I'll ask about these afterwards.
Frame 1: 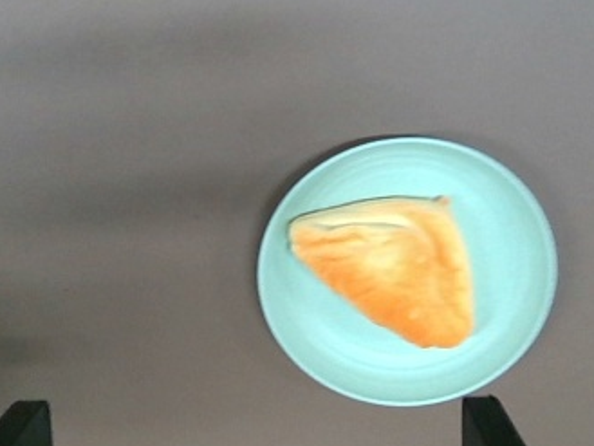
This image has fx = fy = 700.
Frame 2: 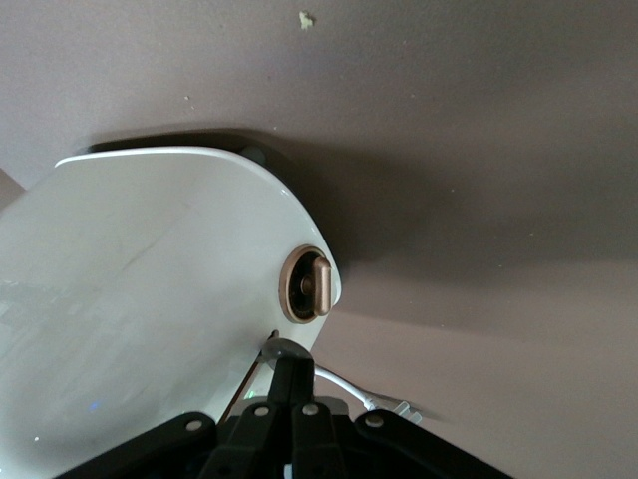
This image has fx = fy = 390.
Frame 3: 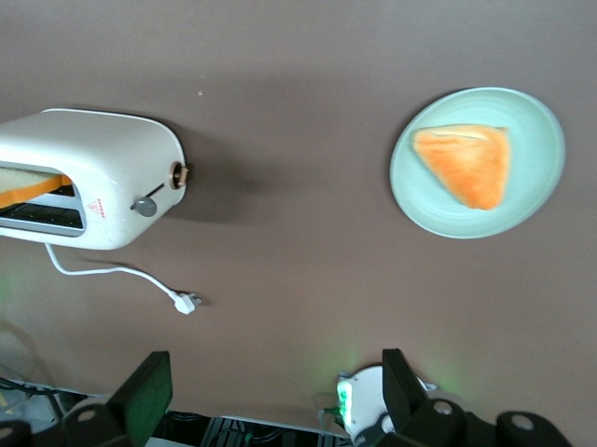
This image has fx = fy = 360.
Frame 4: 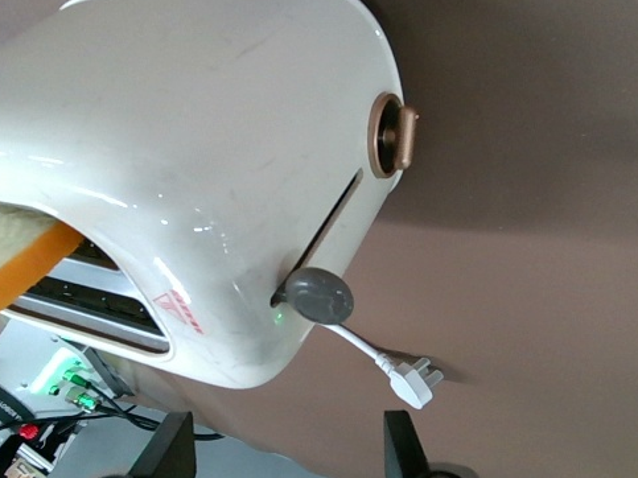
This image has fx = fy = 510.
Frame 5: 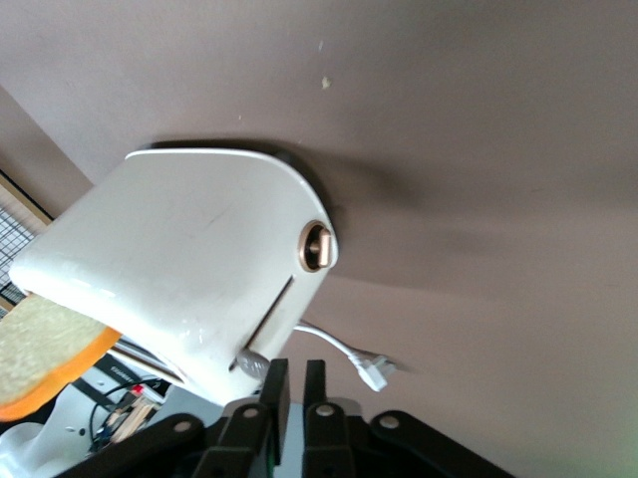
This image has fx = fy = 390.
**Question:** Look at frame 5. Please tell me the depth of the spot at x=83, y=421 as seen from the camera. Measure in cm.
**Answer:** around 79.2 cm

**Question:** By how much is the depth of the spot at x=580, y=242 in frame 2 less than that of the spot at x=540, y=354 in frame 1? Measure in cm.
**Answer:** 36.2 cm

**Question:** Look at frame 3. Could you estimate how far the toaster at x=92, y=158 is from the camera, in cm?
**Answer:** around 38.1 cm

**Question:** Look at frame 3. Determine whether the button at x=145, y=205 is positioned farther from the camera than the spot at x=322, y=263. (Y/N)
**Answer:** N

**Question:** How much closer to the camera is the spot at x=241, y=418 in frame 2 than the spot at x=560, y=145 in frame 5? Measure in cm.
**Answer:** 9.2 cm

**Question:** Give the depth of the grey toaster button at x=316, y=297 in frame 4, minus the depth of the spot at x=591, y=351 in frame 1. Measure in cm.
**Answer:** -34.6 cm

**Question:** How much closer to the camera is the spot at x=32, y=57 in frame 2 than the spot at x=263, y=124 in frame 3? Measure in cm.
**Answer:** 26.4 cm

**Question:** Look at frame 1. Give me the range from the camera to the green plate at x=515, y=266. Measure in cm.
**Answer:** around 48.5 cm

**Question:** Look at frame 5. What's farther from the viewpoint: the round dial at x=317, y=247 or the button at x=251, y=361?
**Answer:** the round dial

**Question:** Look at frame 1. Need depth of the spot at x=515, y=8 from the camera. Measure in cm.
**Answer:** around 43.0 cm

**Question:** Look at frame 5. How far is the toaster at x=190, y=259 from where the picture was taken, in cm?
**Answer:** around 22.9 cm

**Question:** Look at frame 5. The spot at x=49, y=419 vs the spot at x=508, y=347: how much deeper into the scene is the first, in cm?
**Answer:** around 42.8 cm

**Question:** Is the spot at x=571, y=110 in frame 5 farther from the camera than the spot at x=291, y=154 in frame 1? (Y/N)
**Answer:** N

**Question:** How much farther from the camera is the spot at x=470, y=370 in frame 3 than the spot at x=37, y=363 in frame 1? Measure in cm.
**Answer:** 9.6 cm

